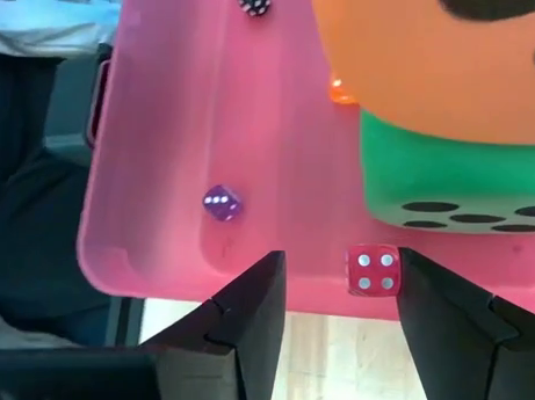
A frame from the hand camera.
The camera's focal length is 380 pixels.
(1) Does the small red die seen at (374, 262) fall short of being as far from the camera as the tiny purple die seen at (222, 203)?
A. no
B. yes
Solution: B.
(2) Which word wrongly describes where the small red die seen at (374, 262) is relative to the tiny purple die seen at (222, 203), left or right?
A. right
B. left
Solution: B.
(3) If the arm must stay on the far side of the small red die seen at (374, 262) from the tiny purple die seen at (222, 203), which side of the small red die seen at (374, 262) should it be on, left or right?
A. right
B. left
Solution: A.
